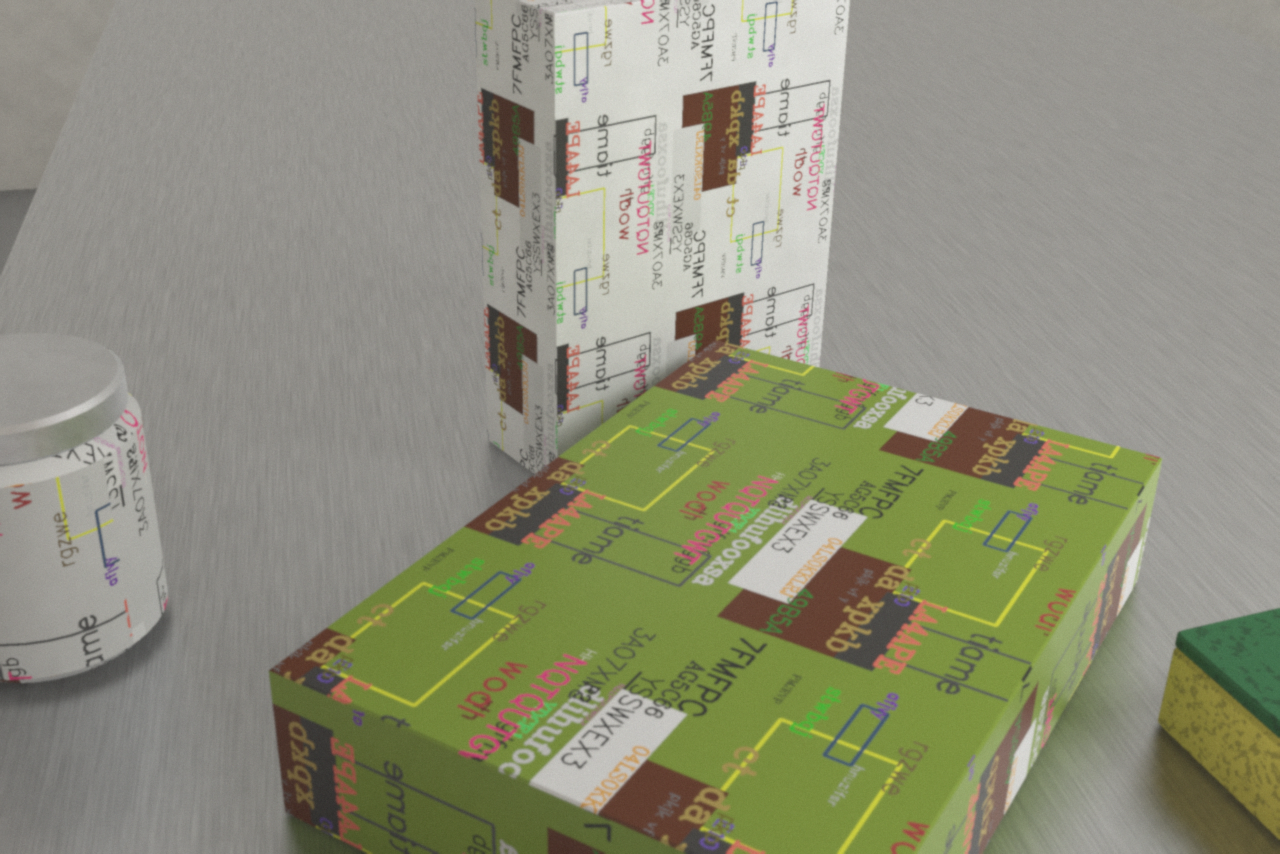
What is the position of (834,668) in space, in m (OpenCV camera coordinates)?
(0.061, 0.076, 0.481)

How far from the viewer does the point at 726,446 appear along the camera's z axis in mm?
607

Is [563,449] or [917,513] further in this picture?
[563,449]

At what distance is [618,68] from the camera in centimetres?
61.8

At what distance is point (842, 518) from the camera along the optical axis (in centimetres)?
56.1

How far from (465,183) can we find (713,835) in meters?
0.712

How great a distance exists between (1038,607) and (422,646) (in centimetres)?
20.4

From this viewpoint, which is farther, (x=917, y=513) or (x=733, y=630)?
(x=917, y=513)

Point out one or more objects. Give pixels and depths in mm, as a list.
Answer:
- box (728, 632): 497 mm

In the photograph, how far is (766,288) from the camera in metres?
0.720

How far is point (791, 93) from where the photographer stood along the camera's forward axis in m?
0.681

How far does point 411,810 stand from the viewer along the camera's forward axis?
0.466 metres

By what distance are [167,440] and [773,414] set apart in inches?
11.56

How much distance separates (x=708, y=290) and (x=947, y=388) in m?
0.163

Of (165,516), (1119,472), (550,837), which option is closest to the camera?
(550,837)

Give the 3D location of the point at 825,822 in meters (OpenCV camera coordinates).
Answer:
(0.051, 0.108, 0.420)

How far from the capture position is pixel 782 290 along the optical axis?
0.727 meters

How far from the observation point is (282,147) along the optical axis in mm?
1117
